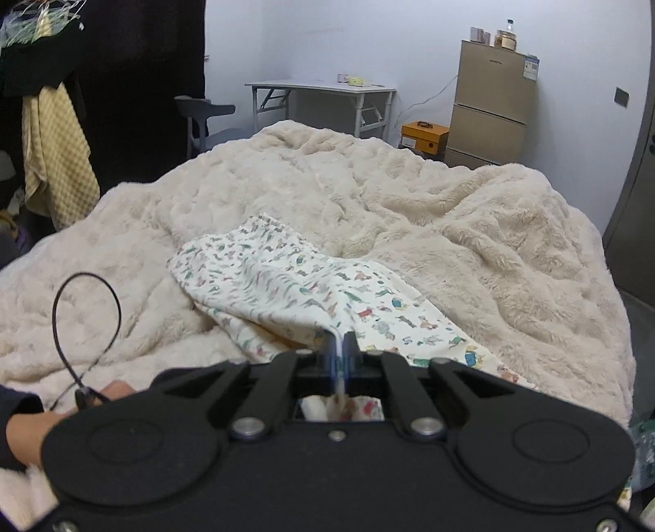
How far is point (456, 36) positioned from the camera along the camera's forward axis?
135.2 cm

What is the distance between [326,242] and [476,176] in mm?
374

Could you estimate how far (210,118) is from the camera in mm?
2017

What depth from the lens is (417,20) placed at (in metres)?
1.411

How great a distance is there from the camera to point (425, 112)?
1.743 metres

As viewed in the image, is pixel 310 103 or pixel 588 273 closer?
pixel 588 273

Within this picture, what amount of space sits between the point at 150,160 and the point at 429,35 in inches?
81.43

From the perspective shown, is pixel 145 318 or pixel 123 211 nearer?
pixel 145 318

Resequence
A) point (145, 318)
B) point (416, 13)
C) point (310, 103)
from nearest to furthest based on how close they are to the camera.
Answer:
point (145, 318) → point (416, 13) → point (310, 103)

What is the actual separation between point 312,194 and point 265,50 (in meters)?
2.236

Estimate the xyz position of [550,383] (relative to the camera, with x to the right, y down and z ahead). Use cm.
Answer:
(23.9, 13.0, 26.5)

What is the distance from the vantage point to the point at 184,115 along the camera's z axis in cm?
138.7

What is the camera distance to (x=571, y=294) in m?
0.366

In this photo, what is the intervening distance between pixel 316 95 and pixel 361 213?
167.1cm

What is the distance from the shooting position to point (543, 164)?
146.0 centimetres

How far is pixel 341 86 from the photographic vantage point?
1.627 metres

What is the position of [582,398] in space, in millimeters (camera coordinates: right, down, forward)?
(285, 152, 245)
